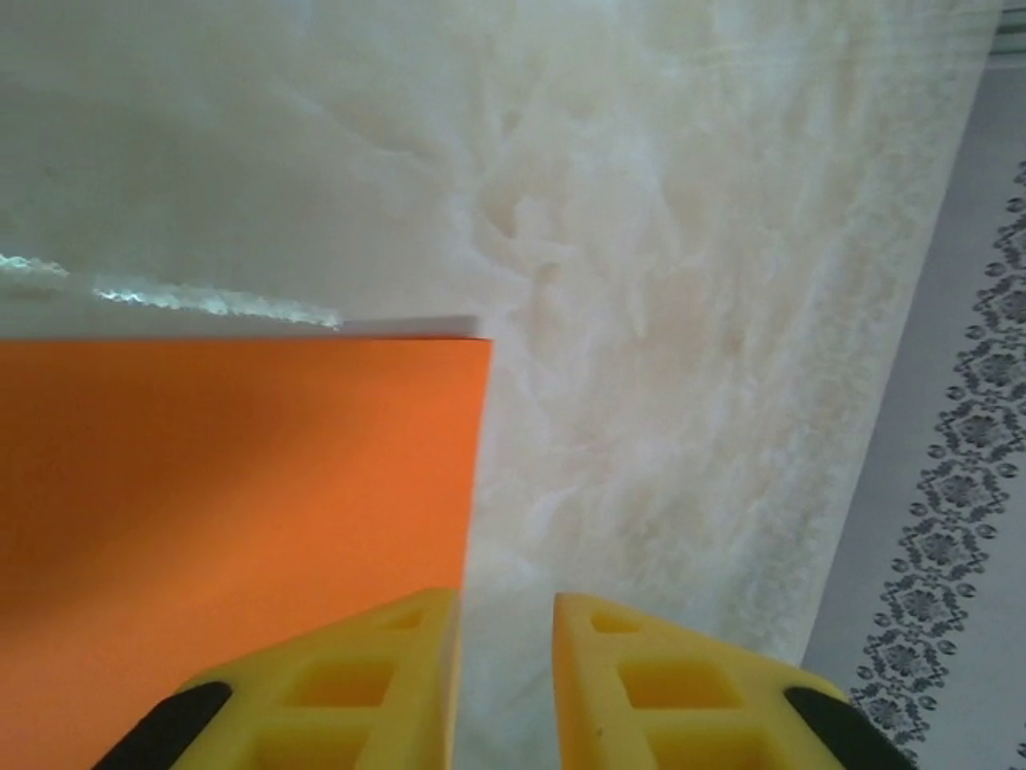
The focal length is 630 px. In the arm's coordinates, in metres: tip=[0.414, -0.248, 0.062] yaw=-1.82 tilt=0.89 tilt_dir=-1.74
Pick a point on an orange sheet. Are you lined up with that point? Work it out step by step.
Orange sheet: at (212, 498)
Going straight down, the gripper lands at: (332, 517)
Gap right in the image ≈ -0.021 m
Gap up in the image ≈ 0.013 m
Image right, in the arm's axes = (cos(yaw), sin(yaw)) = (cos(-1.82), sin(-1.82)) = (-0.247, -0.969)
Image up, in the arm's axes = (-sin(yaw), cos(yaw)) = (0.969, -0.247)
Move = gap right * image right + gap up * image up = -0.021 * (-0.247, -0.969) + 0.013 * (0.969, -0.247) = (0.018, 0.017) m
Goal = tip + move = (0.414, -0.248) + (0.018, 0.017) = (0.432, -0.231) m
Distance to move = sqrt(0.018^2 + 0.017^2) = 0.025 m
Lined up (within 0.02 m)? 0.025 >= 0.02, so no
